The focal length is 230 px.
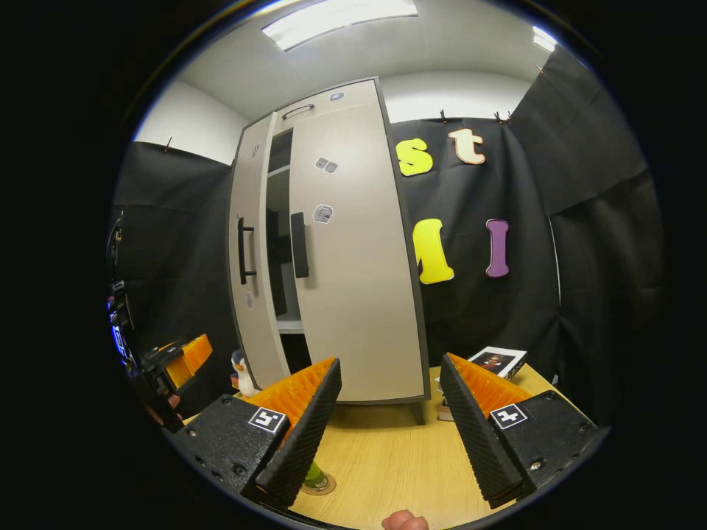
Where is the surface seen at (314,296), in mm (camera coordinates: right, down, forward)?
(-74, 66, 415)

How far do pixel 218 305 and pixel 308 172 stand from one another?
881 millimetres

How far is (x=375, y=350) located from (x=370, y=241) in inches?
8.95

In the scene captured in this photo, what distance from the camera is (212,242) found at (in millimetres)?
956

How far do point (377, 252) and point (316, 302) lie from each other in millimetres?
155

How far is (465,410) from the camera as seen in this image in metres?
0.077

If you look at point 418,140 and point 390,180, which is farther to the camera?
point 418,140

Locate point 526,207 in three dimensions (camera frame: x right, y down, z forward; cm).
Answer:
(78.0, -33.1, 76.0)

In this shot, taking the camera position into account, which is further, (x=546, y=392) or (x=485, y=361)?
(x=485, y=361)

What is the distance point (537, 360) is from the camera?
2.333 feet

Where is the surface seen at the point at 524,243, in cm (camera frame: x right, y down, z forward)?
(75.1, -13.2, 76.7)

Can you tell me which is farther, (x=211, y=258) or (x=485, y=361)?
(x=211, y=258)

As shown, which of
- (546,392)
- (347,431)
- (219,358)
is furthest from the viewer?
(219,358)

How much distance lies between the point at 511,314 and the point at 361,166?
906 millimetres

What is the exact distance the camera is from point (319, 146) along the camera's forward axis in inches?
17.33

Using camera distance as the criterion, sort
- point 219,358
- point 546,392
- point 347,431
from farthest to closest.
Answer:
point 219,358 → point 347,431 → point 546,392

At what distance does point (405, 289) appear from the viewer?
381 millimetres

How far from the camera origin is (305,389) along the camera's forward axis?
4.02 inches

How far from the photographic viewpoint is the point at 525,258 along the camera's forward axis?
2.515 feet

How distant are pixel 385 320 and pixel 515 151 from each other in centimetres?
118.2

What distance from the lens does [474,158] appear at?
82.2 cm

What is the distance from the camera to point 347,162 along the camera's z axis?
0.420m

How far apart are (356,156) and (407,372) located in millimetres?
502
